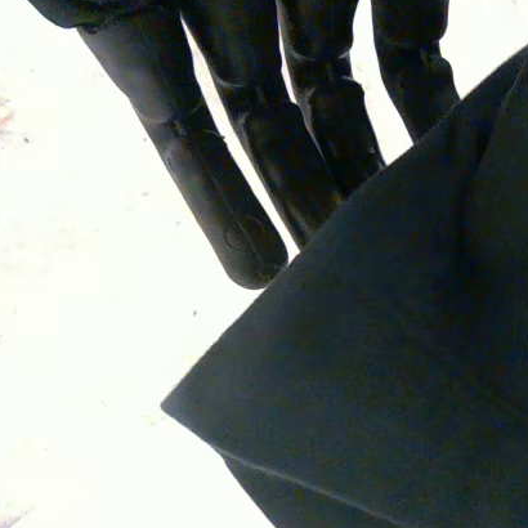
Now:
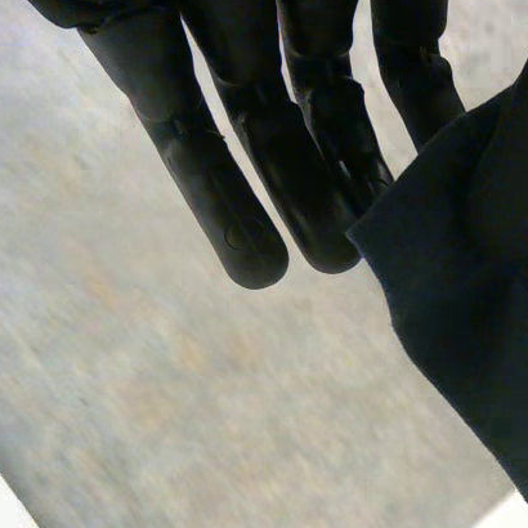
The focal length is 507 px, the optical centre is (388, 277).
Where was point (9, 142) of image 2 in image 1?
out of view
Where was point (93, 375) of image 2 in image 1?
out of view
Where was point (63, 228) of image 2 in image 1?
out of view
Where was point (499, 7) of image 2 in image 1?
out of view
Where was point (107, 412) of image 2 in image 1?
out of view
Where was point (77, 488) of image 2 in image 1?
out of view
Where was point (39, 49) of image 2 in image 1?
out of view
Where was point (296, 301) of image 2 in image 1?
[87, 67]
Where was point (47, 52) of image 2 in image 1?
out of view
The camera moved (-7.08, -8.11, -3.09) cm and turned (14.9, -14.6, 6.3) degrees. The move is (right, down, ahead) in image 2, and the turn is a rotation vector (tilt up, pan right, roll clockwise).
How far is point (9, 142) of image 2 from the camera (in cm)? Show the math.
Same point in image 1: out of view, so can't triangulate
Depth by eye ≈ 68.1 cm
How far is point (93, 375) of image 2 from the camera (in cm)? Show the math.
Same point in image 1: out of view, so can't triangulate
Depth by eye ≈ 66.6 cm
